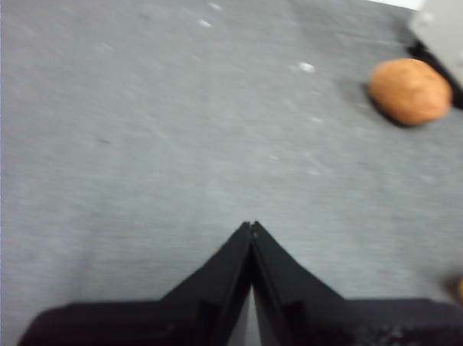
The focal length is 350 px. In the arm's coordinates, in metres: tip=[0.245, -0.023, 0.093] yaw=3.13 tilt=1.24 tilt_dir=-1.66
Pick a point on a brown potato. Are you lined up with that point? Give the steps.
Brown potato: at (409, 90)
Spot straight below the gripper: (213, 345)
Gap right in the picture ≈ 0.168 m
Gap up in the picture ≈ 0.239 m
Picture right, in the arm's axes = (cos(yaw), sin(yaw)) = (cos(3.13), sin(3.13)) = (-1.000, 0.012)
Picture up, in the arm's axes = (-sin(yaw), cos(yaw)) = (-0.012, -1.000)
Move = gap right · picture right + gap up · picture up = 0.168 · (-1.000, 0.012) + 0.239 · (-0.012, -1.000) = (-0.171, -0.237) m
Target = tip + move = (0.245, -0.023) + (-0.171, -0.237) = (0.074, -0.260) m
Distance to move = √((-0.171)² + (-0.237)²) = 0.292 m
Lined up (within 0.02 m)? 0.292 ≥ 0.02, so no
